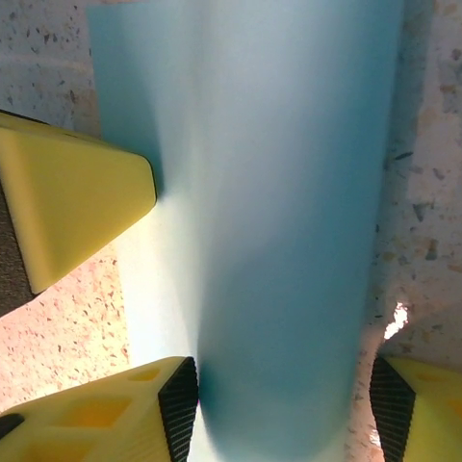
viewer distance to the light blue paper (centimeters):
8.1
